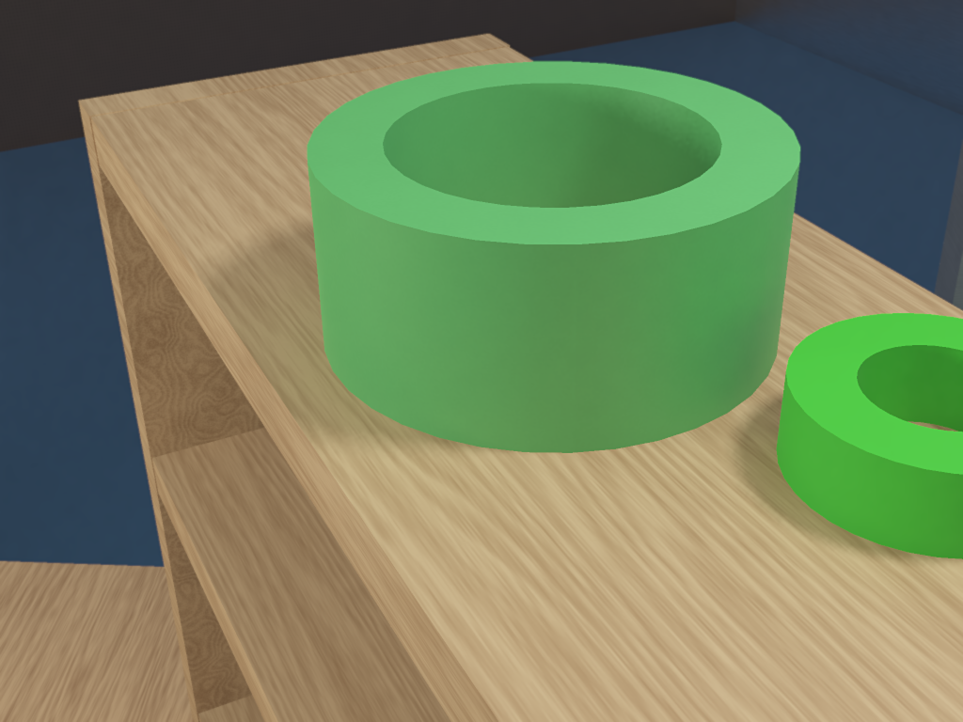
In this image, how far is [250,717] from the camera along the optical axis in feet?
1.94

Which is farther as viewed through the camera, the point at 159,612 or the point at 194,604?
the point at 159,612

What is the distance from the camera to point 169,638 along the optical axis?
663mm

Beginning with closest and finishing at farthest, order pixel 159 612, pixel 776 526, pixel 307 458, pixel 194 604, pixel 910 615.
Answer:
pixel 910 615, pixel 776 526, pixel 307 458, pixel 194 604, pixel 159 612

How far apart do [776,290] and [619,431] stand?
0.05m

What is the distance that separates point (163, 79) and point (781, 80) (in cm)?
166.0

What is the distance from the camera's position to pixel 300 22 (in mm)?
3384

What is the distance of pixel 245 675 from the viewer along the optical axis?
0.43m

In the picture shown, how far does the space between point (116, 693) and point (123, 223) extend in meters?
0.27

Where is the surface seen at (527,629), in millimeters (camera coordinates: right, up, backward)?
(8, -46, -223)

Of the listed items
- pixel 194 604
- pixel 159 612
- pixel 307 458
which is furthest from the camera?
pixel 159 612

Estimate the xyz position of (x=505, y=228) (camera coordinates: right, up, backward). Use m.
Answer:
(0.005, 0.026, -0.250)

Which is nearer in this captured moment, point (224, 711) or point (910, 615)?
point (910, 615)

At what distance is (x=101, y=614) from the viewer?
0.68 m

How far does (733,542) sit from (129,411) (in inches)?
79.72

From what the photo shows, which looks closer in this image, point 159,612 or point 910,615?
point 910,615

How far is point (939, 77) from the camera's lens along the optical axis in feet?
10.94

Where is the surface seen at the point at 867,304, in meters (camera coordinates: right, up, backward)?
(0.096, 0.014, -0.322)

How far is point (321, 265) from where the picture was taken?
11.32 inches

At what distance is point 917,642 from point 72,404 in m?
2.11

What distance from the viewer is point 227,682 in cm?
59.3

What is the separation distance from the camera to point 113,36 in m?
3.18

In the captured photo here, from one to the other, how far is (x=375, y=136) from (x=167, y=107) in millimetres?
185
